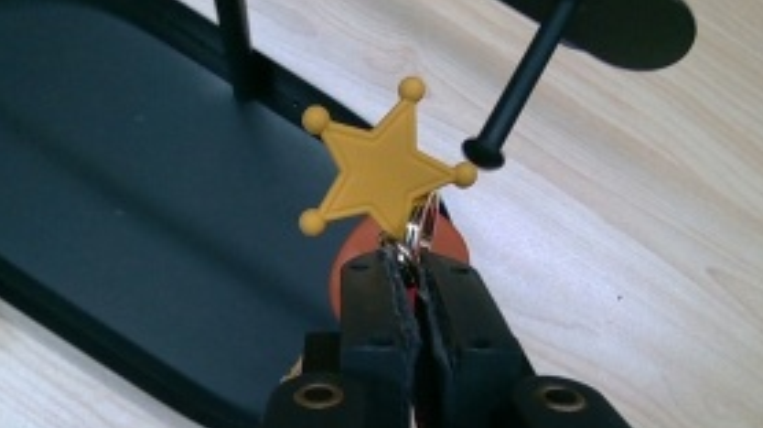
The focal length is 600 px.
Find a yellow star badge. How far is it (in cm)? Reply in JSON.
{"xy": [388, 176], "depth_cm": 12.6}
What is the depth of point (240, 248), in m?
0.289
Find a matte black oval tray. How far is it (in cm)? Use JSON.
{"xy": [59, 152], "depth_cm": 28.6}
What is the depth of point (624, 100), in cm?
31.7
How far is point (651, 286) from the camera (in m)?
0.308
